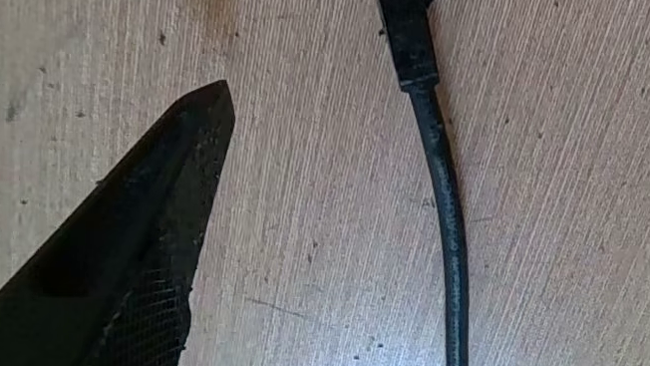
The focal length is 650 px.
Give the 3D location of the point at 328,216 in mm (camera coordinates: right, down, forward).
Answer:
(1, 7, 148)

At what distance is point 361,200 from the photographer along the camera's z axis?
0.146 m

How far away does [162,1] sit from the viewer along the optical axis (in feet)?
0.415

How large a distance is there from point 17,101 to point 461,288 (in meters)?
0.102

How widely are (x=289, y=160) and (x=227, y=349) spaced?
0.056m

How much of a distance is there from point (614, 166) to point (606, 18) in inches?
1.35

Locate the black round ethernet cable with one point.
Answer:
[450,245]

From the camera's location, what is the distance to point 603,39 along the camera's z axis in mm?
123

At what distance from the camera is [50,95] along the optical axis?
5.43 inches

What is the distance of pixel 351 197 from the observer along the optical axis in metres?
0.145

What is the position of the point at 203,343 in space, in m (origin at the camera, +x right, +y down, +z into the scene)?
(-0.029, 0.039, 0.168)

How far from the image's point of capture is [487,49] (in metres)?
0.126

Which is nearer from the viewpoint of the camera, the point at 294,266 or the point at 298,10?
the point at 298,10

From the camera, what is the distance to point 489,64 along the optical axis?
5.03 inches

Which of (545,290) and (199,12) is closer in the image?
(199,12)

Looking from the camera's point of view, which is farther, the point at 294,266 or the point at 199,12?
the point at 294,266

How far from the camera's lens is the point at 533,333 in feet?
0.529
